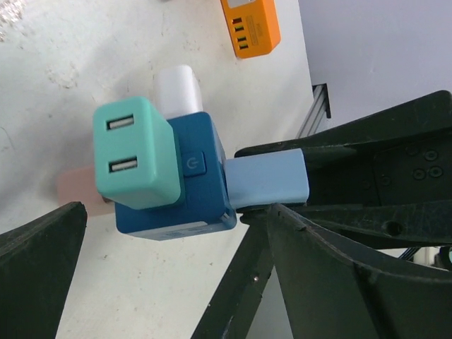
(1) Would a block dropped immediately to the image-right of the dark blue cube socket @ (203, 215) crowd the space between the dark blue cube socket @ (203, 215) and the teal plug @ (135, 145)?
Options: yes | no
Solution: no
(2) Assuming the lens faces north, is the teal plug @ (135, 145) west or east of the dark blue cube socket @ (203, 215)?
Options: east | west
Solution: west
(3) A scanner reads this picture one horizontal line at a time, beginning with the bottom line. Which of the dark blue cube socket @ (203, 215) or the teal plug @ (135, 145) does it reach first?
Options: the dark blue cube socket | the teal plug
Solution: the dark blue cube socket
